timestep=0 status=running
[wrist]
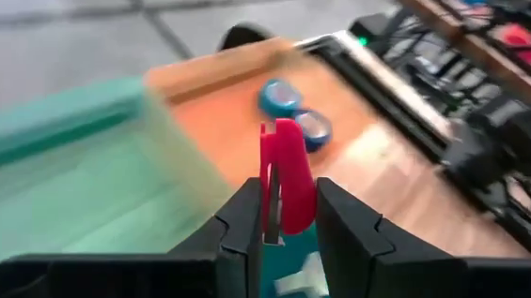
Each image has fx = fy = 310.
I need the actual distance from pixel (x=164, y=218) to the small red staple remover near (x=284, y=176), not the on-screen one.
22.6 cm
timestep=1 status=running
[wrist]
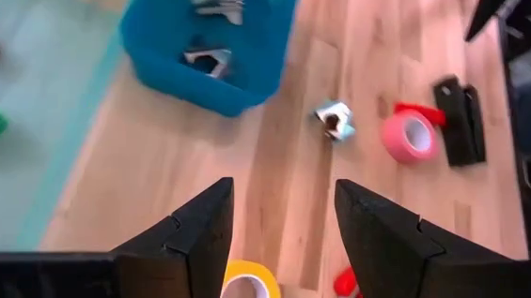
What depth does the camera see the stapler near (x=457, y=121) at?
40.0 cm
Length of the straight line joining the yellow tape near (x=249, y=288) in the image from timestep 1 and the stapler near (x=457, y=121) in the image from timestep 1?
33.7 cm
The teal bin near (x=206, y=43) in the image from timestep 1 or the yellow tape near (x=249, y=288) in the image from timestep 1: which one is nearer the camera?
The yellow tape
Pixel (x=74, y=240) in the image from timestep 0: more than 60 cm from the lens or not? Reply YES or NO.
NO
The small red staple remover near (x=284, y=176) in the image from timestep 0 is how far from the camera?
10.0 cm
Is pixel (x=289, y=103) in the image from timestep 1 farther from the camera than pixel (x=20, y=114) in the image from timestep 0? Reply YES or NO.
YES
